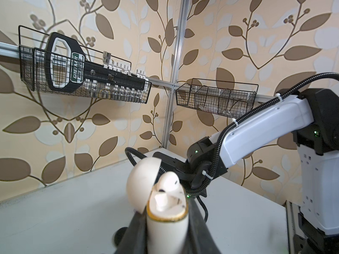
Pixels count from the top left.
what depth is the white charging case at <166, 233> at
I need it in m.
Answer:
0.066 m
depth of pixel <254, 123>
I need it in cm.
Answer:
27.5 cm
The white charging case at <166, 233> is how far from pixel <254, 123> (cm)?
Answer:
27.1 cm
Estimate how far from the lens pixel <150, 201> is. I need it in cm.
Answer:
7.5 cm
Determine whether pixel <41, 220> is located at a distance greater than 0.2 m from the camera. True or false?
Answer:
True
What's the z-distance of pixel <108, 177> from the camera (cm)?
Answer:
60.7 cm
